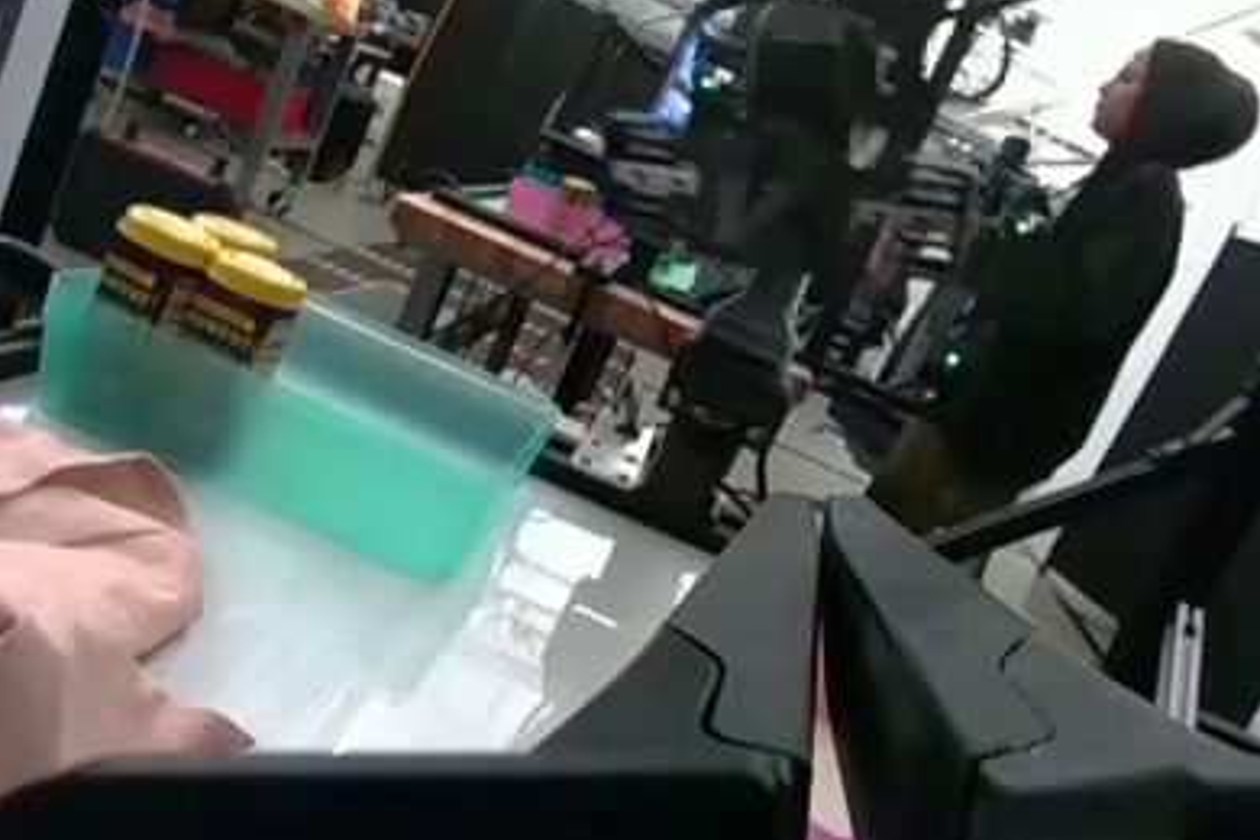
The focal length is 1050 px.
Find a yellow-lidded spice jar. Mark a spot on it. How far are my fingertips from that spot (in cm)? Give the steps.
Where the fingertips would meet: at (825, 550), depth: about 11.0 cm
Yellow-lidded spice jar: at (163, 250), depth: about 53.1 cm
Ahead = object depth - fingertip depth = 53.1 - 11.0 = 42.1 cm
Right of the fingertips: about -29.8 cm
Down from the fingertips: about -7.9 cm
Straight-line distance = sqrt(ahead^2 + right^2 + down^2) = sqrt(42.1^2 + (-29.8)^2 + (-7.9)^2) = 52.2 cm
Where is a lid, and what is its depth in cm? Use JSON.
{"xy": [243, 240], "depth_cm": 58.2}
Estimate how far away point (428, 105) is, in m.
4.409
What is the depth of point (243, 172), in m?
4.397
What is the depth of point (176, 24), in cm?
432.8
